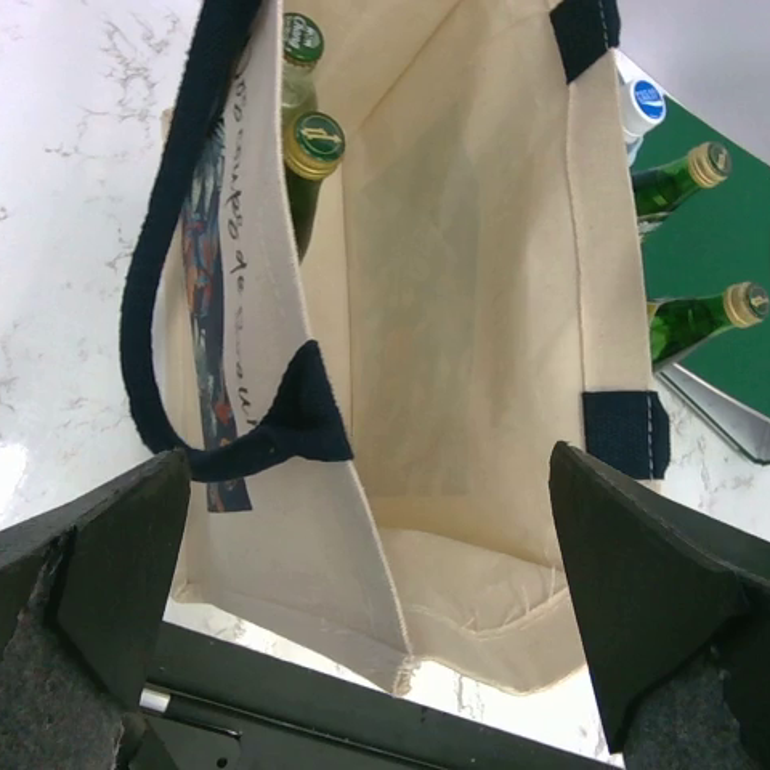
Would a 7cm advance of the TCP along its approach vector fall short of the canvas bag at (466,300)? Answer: yes
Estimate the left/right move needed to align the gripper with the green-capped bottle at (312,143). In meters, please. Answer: left 0.025m
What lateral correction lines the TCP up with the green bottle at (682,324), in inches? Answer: right 8.7in
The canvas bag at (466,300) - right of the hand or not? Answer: yes
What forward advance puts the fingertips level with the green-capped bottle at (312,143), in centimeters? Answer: about 18.1cm
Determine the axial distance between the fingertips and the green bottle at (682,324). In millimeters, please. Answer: about 234mm
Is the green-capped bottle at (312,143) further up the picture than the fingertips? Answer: yes
